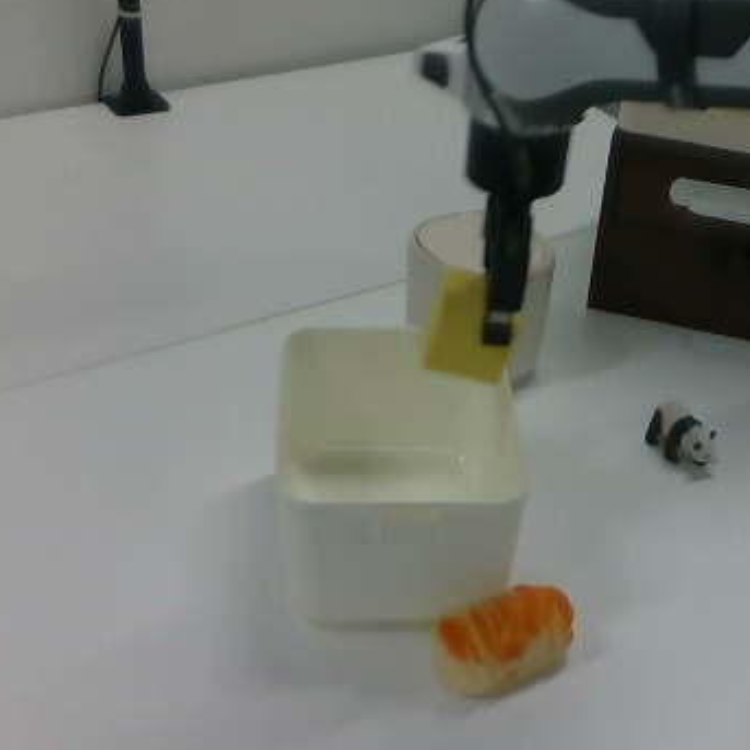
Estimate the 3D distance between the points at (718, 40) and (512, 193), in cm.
27.7
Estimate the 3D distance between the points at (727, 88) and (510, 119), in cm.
23.5
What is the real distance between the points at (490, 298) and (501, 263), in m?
0.034
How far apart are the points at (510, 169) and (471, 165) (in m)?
0.036
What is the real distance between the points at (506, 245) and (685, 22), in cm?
27.1
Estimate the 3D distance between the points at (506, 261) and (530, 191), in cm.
5.3
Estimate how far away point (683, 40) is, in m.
0.704
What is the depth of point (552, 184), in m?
0.952
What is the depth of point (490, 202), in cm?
99.9
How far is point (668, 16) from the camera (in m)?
0.706
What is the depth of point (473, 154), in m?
0.951
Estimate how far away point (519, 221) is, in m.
0.958
